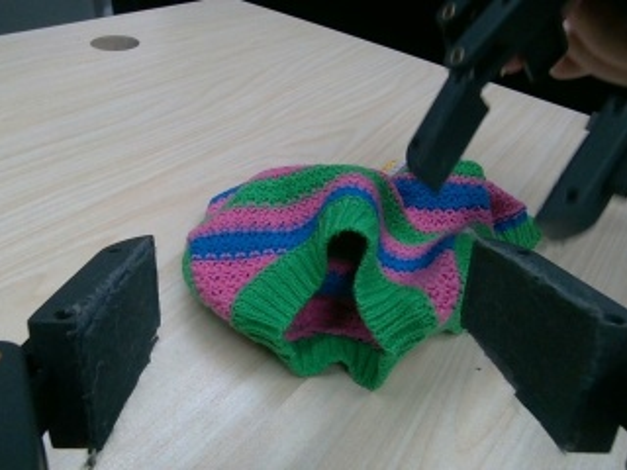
The distance from the camera to pixel (124, 300) comes out to 3.1 inches.
In camera coordinates, pixel (273, 175) has a depth of 8.4 inches.
Along the camera's viewing axis, pixel (71, 288) is 2.8 inches out.
Relative to the camera, pixel (175, 228) sits at a depth of 9.2 inches.
